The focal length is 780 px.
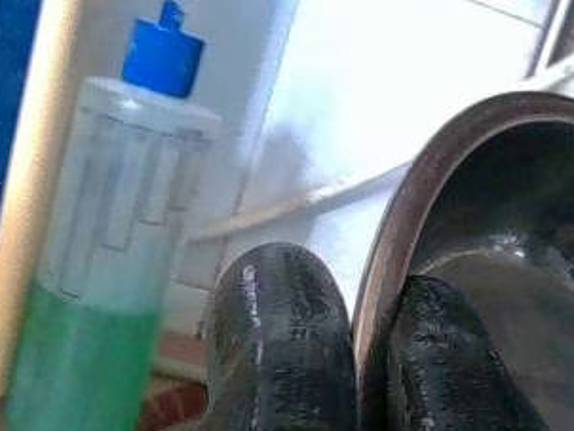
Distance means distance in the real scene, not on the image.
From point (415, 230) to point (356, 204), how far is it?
0.417m

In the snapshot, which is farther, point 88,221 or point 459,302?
point 88,221

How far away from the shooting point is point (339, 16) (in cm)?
49.0

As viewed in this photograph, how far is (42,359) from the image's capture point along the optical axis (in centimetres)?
32.1

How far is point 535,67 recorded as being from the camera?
504 millimetres

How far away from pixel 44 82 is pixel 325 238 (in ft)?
0.856

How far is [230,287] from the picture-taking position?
0.097 metres

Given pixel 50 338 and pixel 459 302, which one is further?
pixel 50 338

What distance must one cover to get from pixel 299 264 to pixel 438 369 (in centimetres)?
2.7

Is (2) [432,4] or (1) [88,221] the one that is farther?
(2) [432,4]

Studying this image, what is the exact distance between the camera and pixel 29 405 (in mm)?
326

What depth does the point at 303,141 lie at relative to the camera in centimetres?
50.3

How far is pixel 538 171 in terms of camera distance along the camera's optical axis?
0.165 m

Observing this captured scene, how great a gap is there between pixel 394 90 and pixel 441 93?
0.033 metres

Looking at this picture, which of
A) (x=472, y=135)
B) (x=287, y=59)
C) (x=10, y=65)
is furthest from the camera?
(x=287, y=59)

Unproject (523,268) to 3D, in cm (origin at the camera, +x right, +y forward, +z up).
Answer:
(5.6, 17.9, -1.3)

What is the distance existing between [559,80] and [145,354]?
26.8 cm

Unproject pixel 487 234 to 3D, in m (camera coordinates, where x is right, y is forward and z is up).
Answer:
(0.045, 0.171, -0.005)

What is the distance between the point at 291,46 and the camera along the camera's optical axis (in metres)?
0.489

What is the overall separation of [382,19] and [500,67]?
87 mm

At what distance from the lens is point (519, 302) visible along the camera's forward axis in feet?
0.575

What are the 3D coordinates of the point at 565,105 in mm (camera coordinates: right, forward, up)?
(57, 158, 22)

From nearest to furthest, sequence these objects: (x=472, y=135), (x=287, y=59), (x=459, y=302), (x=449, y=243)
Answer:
(x=459, y=302) < (x=472, y=135) < (x=449, y=243) < (x=287, y=59)
